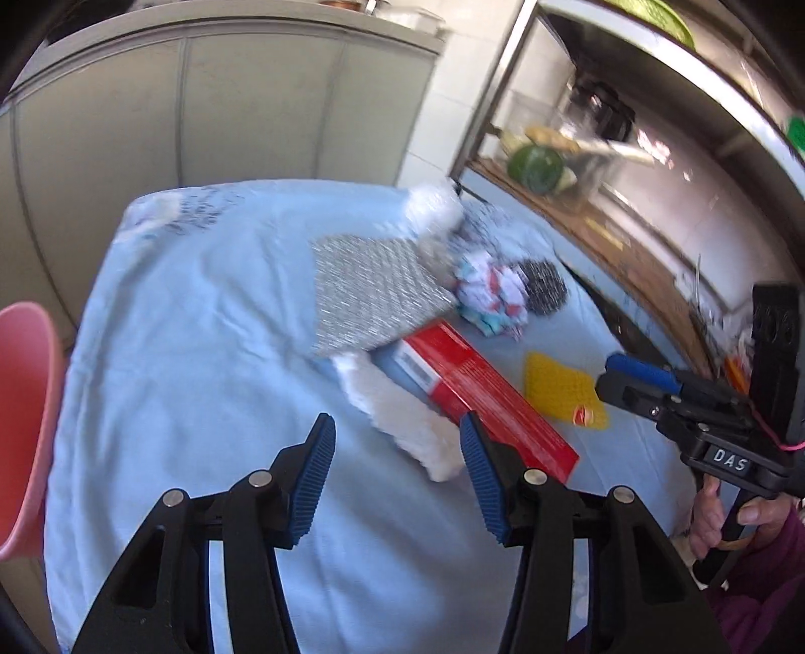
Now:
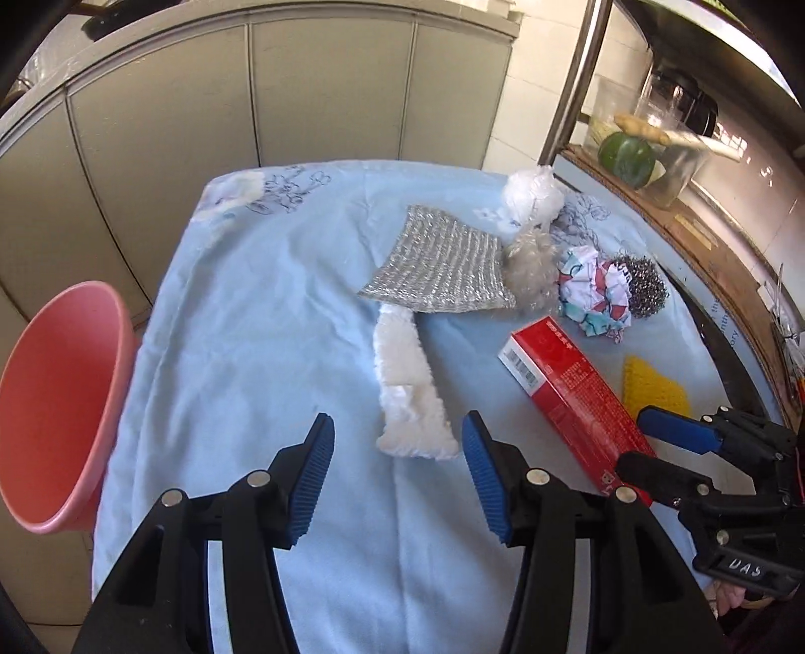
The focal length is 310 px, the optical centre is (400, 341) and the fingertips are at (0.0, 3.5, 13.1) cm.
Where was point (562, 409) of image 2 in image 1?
[460, 405]
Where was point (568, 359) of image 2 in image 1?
[463, 358]
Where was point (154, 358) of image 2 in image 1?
[82, 378]
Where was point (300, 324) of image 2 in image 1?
[211, 339]
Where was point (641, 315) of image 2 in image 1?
[542, 313]
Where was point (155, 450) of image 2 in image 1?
[88, 465]
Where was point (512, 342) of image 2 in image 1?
[404, 346]
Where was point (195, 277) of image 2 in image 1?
[117, 298]
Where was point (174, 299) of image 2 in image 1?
[98, 320]
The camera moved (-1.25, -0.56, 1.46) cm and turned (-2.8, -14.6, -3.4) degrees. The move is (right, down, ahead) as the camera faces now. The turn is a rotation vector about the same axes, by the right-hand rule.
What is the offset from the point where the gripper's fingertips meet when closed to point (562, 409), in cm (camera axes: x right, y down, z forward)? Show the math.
Match in image 1: (460, 405)
Lens distortion: too large to triangulate
Estimated depth ≈ 15.2 cm
Right of the camera ≈ 9.0 cm
Down from the camera ≈ 3.7 cm
From the fingertips = (right, down, depth) − fingertips = (9.0, 3.7, 15.2) − (0.0, 3.5, 13.1) = (9.0, 0.2, 2.1) cm
Between the fingers? no
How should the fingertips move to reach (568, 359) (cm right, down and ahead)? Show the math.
Match in image 1: (463, 358)
Lens distortion: too large to triangulate
Estimated depth ≈ 16.4 cm
Right of the camera ≈ 10.0 cm
Down from the camera ≈ 1.1 cm
From the fingertips = (right, down, depth) − fingertips = (10.0, 1.1, 16.4) − (0.0, 3.5, 13.1) = (10.0, -2.4, 3.3) cm
Between the fingers? no
